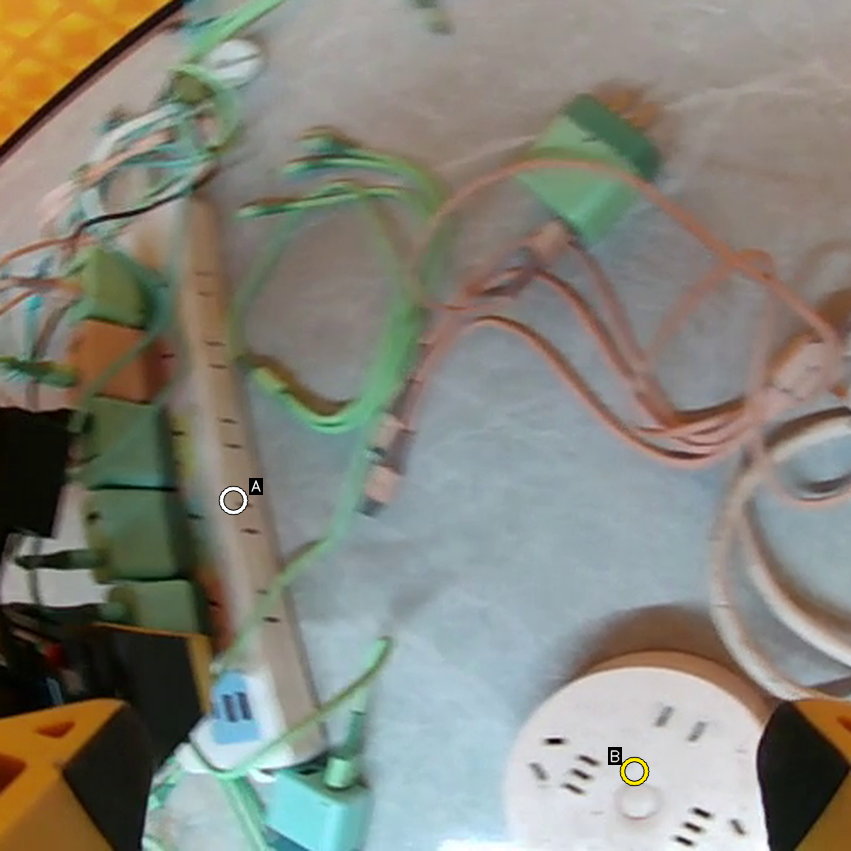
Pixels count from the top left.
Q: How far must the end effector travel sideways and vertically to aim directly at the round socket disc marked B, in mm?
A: Right by 59 mm / down by 131 mm.
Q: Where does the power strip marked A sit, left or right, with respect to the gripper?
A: Left.
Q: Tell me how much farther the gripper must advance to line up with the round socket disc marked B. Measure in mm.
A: Roughly 66 mm.
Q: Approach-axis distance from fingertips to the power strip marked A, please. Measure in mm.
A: Roughly 200 mm.
